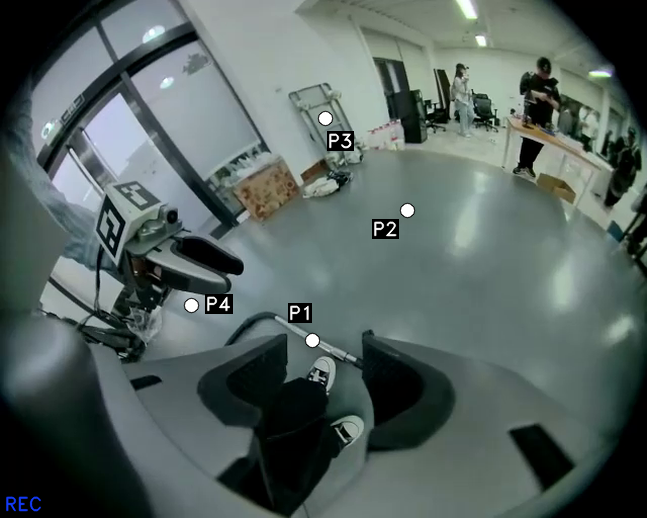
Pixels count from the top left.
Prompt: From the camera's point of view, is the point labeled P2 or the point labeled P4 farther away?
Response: the point labeled P4

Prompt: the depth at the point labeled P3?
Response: 58.8 in

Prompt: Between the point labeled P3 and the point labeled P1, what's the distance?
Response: 90.5 in

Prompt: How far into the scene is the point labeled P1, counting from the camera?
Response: 25.3 in

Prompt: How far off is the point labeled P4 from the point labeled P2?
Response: 80.7 in

